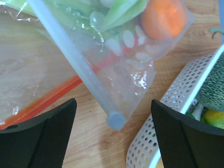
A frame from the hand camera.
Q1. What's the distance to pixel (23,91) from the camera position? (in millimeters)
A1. Looks like 183 mm.

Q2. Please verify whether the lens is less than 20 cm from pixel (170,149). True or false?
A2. true

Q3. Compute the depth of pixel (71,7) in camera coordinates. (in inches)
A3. Somewhere near 7.6 in.

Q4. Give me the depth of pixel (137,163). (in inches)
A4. 7.8 in or so.

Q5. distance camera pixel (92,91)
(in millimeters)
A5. It's roughly 125 mm from the lens.

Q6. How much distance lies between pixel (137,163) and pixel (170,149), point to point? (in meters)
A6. 0.121 m or so.

